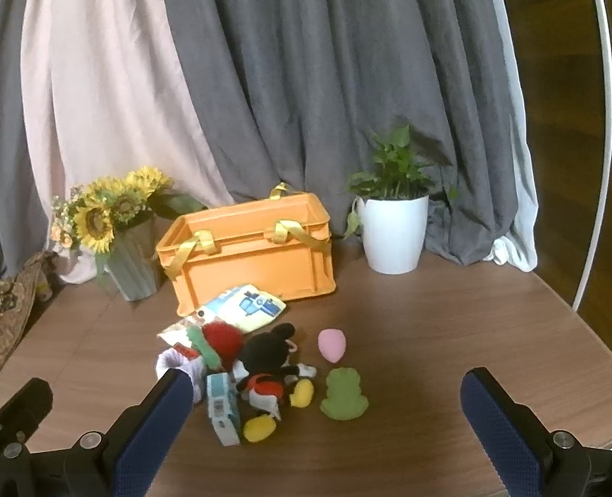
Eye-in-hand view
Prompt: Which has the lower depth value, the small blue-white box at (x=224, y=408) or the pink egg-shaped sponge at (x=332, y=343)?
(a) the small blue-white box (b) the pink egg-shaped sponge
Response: (a) the small blue-white box

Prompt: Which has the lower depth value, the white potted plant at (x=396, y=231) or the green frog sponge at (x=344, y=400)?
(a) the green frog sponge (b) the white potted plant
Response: (a) the green frog sponge

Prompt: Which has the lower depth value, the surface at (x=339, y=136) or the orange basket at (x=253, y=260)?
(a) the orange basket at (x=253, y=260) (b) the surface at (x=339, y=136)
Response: (a) the orange basket at (x=253, y=260)

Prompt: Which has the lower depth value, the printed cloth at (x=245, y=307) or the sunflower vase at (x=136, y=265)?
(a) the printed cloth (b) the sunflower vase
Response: (a) the printed cloth

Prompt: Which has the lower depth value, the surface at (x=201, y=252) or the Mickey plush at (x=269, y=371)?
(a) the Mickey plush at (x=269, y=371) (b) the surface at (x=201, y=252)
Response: (a) the Mickey plush at (x=269, y=371)

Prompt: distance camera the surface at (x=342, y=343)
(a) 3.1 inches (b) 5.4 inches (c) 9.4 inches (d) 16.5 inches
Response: (d) 16.5 inches

